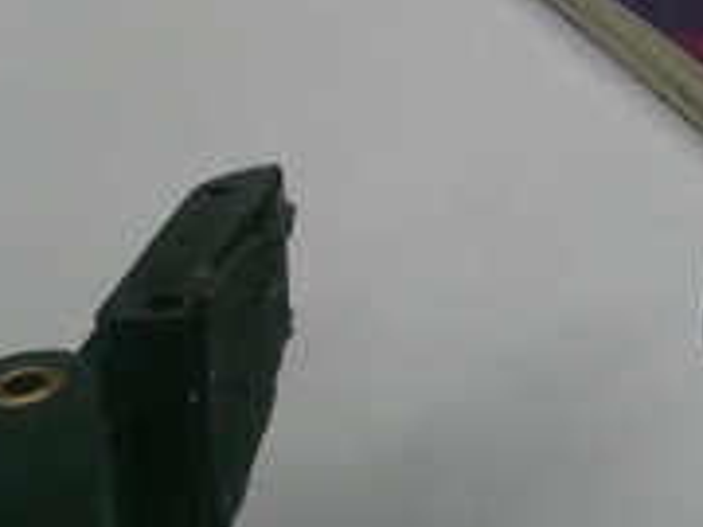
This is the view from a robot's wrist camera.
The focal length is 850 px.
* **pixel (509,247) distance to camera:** 17.3 cm
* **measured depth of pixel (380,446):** 14.4 cm
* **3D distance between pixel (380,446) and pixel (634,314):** 5.7 cm
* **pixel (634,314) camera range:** 16.3 cm
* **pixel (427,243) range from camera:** 17.2 cm
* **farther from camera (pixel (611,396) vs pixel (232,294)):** pixel (611,396)
